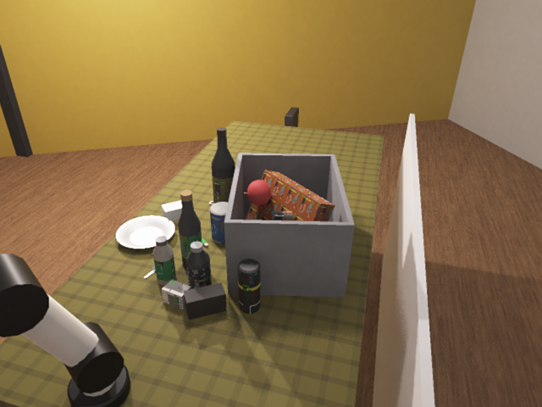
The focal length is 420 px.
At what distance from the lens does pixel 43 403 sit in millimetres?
804

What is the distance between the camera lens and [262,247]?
1.00m

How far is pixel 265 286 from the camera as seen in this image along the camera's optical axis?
106.5cm

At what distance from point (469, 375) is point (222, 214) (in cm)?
131.2

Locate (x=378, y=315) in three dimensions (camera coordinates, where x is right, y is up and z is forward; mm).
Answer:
(520, -539, 2047)

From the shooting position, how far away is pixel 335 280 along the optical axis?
105.1 cm

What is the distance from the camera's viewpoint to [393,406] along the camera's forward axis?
104.1 centimetres

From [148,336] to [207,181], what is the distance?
2.528ft

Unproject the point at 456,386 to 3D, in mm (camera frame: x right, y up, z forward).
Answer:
(753, -741, 1732)

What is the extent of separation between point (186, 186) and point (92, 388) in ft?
3.06

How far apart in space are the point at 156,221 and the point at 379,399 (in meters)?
0.94

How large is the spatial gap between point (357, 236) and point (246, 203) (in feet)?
1.22

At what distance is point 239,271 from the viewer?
0.97 meters

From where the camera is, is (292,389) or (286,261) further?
(286,261)

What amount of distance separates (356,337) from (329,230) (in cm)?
25.2

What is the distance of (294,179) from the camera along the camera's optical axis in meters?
1.34

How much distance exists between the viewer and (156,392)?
0.83 m

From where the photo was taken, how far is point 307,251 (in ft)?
3.31

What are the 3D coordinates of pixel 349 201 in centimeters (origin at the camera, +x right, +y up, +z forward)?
(27.8, 0.7, 150.3)
